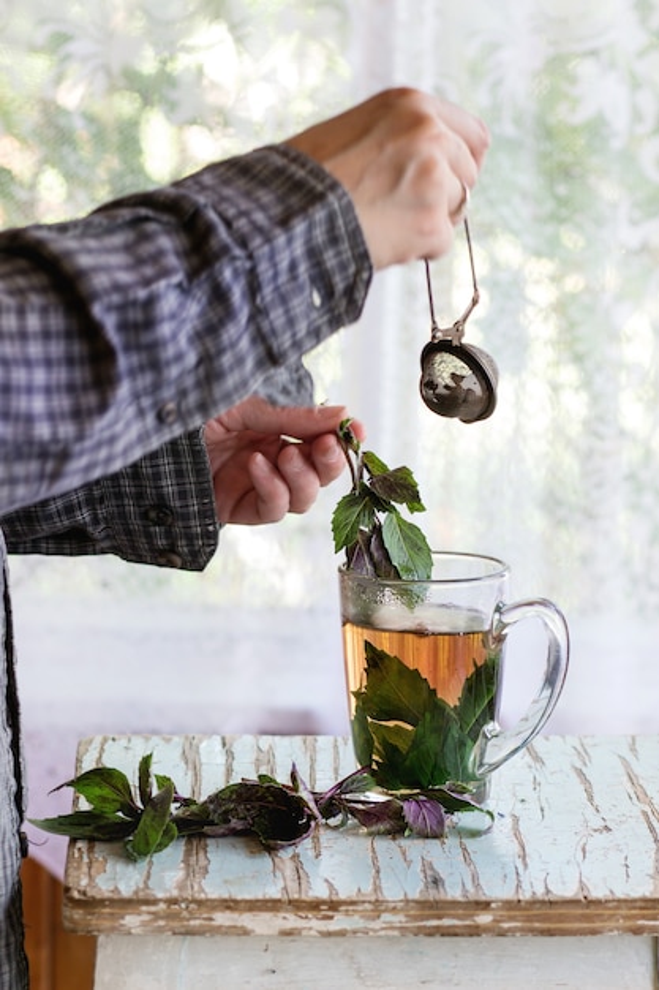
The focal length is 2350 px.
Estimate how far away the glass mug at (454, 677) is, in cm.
123.4
